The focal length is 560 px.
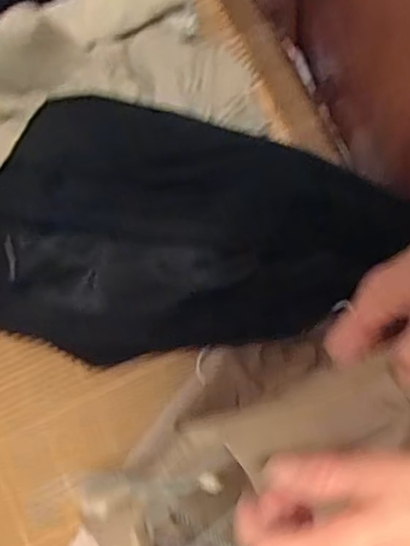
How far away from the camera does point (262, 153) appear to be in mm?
741

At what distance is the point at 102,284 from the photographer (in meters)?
0.691

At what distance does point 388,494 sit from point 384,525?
15mm

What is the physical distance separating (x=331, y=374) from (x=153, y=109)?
52.8cm

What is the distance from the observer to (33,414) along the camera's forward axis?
726 mm

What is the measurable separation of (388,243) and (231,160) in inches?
8.54

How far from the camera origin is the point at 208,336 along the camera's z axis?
69.9 centimetres

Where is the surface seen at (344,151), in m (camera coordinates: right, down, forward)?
(0.206, -0.170, 0.843)

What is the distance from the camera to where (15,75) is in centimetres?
77.0

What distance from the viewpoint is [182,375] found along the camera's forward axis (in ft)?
2.330

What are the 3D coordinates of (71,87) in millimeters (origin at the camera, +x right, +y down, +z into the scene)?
(-151, -212, 781)

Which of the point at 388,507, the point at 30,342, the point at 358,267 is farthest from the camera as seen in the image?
the point at 30,342

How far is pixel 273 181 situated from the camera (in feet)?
2.359

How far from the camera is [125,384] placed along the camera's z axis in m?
0.719

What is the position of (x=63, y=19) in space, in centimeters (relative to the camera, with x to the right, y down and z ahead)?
(-15.5, -28.4, 77.8)

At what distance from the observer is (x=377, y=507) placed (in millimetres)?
242

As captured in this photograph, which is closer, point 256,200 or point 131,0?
point 256,200

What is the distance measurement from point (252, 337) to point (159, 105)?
12.31 inches

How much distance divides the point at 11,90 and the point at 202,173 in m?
0.248

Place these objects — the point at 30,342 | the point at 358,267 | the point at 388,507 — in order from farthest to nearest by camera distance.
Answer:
the point at 30,342
the point at 358,267
the point at 388,507

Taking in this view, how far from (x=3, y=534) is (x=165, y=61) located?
64.5 cm

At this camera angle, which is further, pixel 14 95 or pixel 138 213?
pixel 14 95

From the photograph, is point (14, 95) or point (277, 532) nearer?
point (277, 532)
